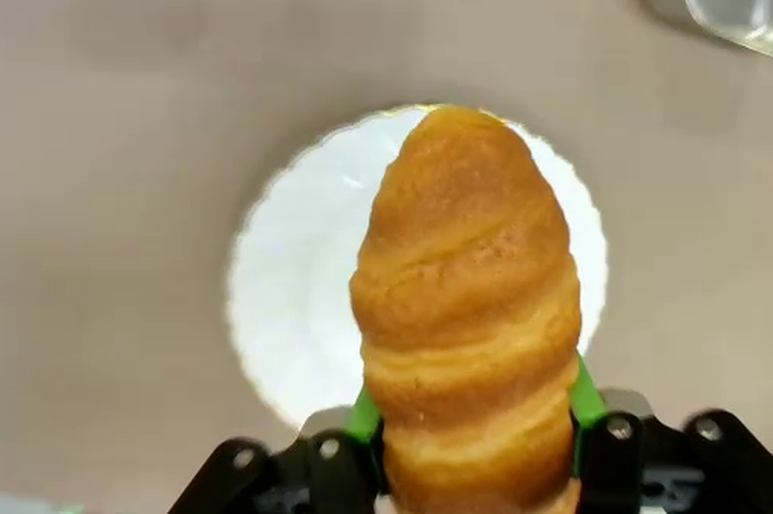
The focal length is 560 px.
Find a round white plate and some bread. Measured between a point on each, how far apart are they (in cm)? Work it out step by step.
Round white plate: at (291, 323), depth ≈ 30.2 cm
Bread: at (466, 285), depth ≈ 10.4 cm
Gap in the image plane ≈ 9.8 cm
Depth gap = 30.2 - 10.4 = 19.8 cm
Straight-line distance = sqrt(gap in the image plane^2 + depth gap^2) = sqrt(9.8^2 + 19.8^2) = 22.1 cm
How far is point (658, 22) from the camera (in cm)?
30.6
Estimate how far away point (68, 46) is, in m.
0.235
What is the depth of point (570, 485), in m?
0.119
